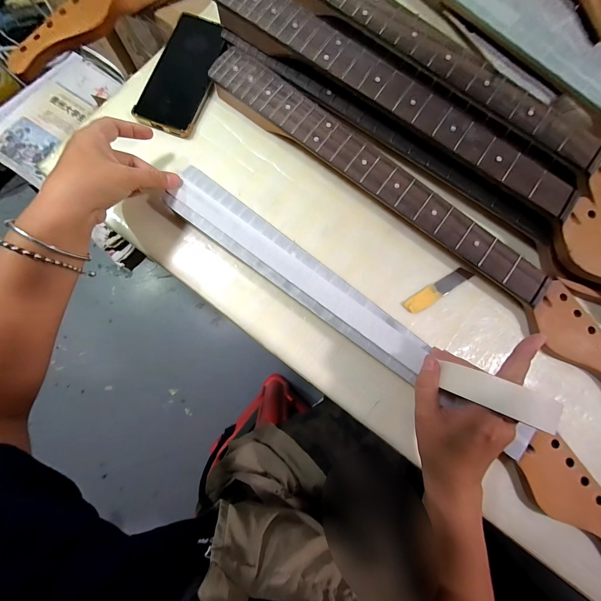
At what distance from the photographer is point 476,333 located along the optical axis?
1.033 feet

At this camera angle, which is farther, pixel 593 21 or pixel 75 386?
pixel 75 386

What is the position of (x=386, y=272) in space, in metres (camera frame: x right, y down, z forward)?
(0.104, -0.035, 0.318)

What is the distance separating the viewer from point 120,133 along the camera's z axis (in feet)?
0.902

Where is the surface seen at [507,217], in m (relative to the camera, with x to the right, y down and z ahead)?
(0.253, -0.101, 0.319)

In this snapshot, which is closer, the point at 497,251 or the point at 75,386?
the point at 497,251

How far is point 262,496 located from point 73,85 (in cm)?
90.2

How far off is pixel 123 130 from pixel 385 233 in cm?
30.8

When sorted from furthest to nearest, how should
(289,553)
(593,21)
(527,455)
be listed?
(593,21) → (527,455) → (289,553)

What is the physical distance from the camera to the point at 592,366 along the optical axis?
0.991ft

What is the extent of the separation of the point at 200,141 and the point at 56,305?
24.8 cm

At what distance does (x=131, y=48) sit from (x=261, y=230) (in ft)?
1.670

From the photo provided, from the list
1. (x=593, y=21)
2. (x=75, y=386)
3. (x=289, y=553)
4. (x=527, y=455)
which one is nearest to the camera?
(x=289, y=553)

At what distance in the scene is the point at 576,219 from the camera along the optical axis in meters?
0.302

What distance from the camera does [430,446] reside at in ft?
0.745

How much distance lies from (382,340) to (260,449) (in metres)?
0.292

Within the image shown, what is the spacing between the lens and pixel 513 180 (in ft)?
0.946

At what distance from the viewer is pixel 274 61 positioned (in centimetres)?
32.5

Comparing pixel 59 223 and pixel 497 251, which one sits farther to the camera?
pixel 497 251

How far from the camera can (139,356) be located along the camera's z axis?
1047 mm

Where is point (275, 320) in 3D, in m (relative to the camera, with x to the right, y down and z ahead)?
(-0.030, 0.023, 0.309)

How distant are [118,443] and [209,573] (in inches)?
43.61

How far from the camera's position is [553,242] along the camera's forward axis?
305 millimetres
